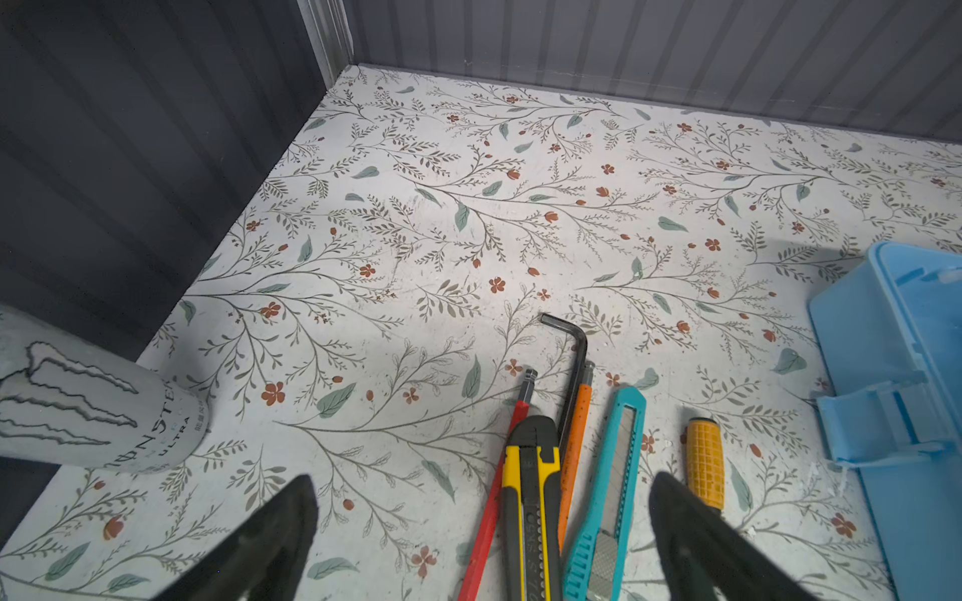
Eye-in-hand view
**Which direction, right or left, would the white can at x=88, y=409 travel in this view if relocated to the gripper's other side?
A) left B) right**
B) right

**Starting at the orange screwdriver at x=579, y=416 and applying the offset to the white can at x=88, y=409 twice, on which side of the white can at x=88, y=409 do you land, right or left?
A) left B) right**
A) left

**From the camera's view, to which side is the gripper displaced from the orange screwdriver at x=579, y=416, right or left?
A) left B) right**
A) left

